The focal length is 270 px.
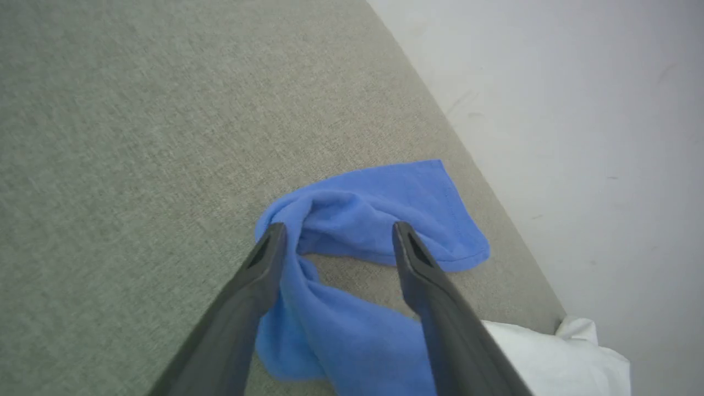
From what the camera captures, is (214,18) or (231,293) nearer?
(231,293)

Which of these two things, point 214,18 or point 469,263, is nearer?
point 214,18

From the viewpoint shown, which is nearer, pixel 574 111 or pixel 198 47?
pixel 198 47

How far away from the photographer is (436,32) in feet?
1.534

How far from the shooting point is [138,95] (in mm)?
152

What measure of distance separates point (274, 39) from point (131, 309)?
216 millimetres

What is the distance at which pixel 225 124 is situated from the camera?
174 mm

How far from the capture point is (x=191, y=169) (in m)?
0.153

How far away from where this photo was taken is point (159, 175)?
0.469ft

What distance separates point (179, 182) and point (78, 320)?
7.3 centimetres

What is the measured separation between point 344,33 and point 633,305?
66.8 cm

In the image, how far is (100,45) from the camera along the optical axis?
0.152 metres

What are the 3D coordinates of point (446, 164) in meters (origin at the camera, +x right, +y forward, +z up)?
(0.113, 0.323, 0.032)

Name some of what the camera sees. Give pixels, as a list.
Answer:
- bent blue sleeve (357, 330)

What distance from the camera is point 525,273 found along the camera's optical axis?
0.348 meters

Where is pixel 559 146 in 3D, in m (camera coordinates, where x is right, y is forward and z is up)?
(0.340, 0.437, 0.074)

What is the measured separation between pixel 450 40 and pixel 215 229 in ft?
1.590

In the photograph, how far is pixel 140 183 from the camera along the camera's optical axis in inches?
5.39
